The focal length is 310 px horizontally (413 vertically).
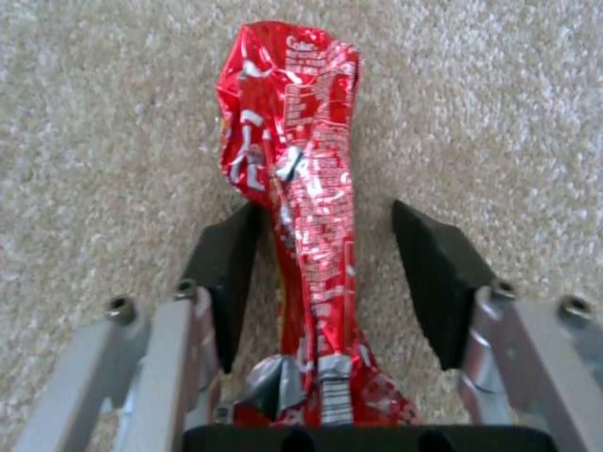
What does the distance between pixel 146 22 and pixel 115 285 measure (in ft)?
0.296

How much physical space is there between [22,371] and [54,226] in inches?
1.76

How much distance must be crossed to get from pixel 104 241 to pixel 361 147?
0.381ft

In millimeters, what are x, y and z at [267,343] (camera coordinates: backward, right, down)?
(-130, -15, 38)

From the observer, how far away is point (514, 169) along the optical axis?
14.1 cm

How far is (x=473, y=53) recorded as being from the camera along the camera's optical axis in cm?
14.7

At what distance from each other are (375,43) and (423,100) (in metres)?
0.031

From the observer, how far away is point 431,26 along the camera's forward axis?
0.148 meters

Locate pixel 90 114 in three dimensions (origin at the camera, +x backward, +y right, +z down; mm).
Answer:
(-134, -93, -37)

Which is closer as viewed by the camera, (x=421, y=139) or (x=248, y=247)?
(x=248, y=247)

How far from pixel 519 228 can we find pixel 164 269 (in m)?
0.158

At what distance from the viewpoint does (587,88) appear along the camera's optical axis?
0.147m

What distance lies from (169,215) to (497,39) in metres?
0.168

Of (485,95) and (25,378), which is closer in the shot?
(25,378)

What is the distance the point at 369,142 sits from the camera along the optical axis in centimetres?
14.0

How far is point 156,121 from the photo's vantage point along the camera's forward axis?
0.136m

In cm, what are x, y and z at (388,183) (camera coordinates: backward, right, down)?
(-13.8, 3.9, -1.4)

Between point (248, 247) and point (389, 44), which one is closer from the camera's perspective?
point (248, 247)

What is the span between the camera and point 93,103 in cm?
13.4

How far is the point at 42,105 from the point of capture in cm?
13.3

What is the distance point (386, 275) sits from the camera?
0.134 metres
